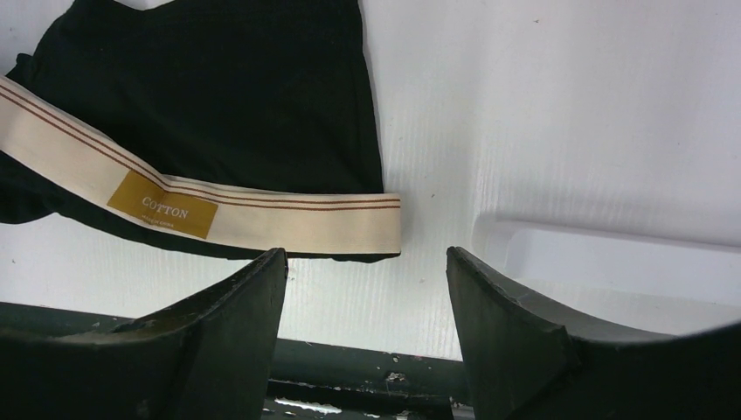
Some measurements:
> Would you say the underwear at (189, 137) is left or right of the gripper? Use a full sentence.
With respect to the fingers, the underwear at (189, 137) is located on the left.
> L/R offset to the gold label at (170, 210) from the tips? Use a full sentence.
The lateral shift required before the jaws line up with the gold label at (170, 210) is 11.5 centimeters to the left.
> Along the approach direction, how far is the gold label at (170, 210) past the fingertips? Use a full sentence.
Only counting the approach direction, the gold label at (170, 210) is forward of the fingertip plane by 5.9 centimeters.
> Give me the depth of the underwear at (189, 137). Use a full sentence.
The underwear at (189, 137) has a depth from the camera of 23.5 centimeters.
